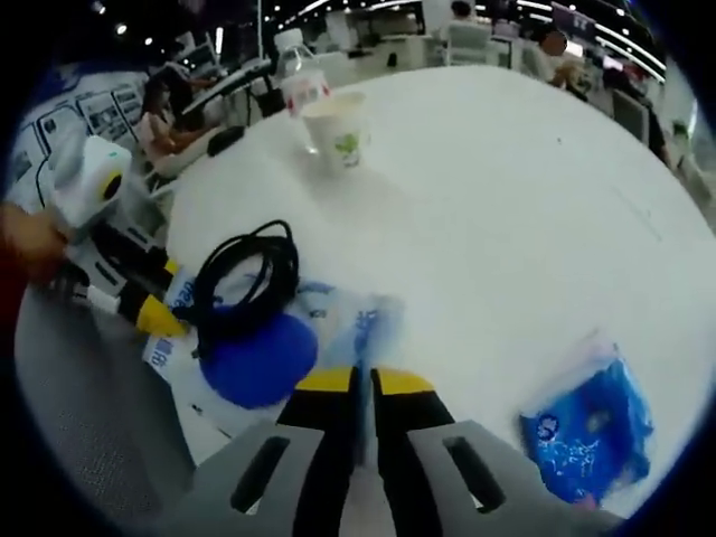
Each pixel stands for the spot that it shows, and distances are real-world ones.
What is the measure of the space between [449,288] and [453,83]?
575mm

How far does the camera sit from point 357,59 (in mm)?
3253

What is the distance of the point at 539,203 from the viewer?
7.26 inches

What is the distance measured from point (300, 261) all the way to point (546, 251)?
21.0 centimetres

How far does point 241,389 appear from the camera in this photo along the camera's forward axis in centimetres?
12.8

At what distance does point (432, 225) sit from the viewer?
19.1 cm

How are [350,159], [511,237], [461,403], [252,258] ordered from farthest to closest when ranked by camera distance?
1. [350,159]
2. [252,258]
3. [511,237]
4. [461,403]

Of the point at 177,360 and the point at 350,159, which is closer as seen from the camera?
the point at 177,360

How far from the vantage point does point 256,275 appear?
7.53 inches

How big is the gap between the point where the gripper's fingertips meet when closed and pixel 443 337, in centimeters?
4.2

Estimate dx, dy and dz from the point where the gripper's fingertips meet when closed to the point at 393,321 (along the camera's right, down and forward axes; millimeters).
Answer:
(8, -18, 23)

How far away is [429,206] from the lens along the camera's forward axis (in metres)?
0.204

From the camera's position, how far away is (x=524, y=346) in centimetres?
12.3

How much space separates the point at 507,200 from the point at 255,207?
272mm

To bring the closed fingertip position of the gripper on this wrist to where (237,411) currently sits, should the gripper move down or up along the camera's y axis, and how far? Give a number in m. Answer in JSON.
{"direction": "down", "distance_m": 0.046}

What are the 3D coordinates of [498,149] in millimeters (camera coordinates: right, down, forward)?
(174, -147, 243)

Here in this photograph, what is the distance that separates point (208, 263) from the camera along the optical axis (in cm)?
19.8

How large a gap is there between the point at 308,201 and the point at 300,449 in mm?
225

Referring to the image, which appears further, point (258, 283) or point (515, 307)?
point (258, 283)

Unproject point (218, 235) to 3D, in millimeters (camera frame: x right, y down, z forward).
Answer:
(-169, -33, 241)

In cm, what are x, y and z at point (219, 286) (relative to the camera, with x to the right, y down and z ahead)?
(-13.4, 2.2, 19.3)

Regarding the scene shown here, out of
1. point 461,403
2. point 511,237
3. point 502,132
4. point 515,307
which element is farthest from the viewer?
point 502,132

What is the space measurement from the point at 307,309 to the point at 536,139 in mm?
385

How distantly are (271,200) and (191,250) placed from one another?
12.1cm

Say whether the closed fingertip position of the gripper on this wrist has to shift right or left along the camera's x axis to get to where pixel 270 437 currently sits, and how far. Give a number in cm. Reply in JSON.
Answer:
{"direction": "left", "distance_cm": 3.9}

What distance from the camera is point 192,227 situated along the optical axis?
10.51 inches
